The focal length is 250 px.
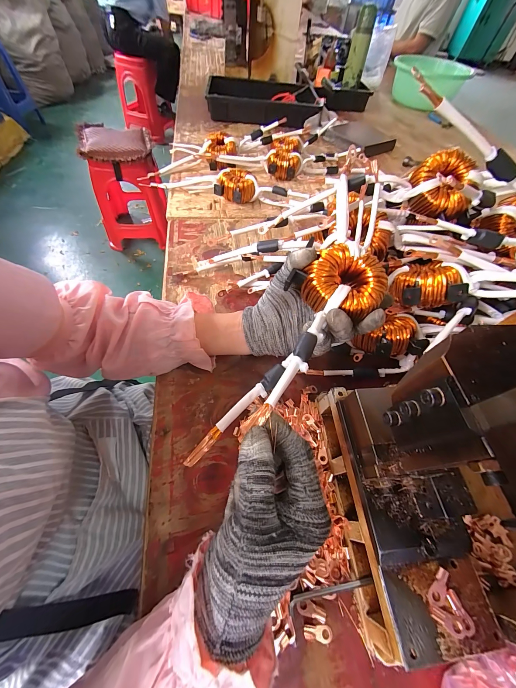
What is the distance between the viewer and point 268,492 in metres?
0.15

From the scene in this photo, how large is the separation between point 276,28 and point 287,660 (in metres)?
1.35

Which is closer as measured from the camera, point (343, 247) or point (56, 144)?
point (343, 247)

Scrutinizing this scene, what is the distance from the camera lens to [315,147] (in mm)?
755

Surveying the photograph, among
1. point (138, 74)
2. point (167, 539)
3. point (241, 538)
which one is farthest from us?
point (138, 74)

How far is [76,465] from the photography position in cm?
31.7

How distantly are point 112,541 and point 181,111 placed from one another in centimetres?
122.1

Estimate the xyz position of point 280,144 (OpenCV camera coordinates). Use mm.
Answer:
(57, -514, 653)

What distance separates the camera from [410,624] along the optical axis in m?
0.19

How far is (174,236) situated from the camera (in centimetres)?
48.4

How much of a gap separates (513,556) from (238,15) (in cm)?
145.4

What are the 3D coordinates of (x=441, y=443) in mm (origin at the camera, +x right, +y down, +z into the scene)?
(106, 58, 147)

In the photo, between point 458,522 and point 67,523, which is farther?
point 67,523

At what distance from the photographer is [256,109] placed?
30.36 inches

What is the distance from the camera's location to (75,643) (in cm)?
28.9

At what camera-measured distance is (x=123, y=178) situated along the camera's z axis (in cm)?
118.5

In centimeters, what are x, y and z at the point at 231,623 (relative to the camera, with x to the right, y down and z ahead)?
(-1.5, 15.3, 13.9)

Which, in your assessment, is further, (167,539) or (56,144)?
(56,144)

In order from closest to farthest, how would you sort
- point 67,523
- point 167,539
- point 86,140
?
point 167,539, point 67,523, point 86,140

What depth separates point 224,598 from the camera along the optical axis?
0.14 m

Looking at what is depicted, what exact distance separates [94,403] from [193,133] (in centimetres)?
80.5

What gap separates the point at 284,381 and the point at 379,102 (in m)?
1.40

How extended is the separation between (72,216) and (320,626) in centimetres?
203.5
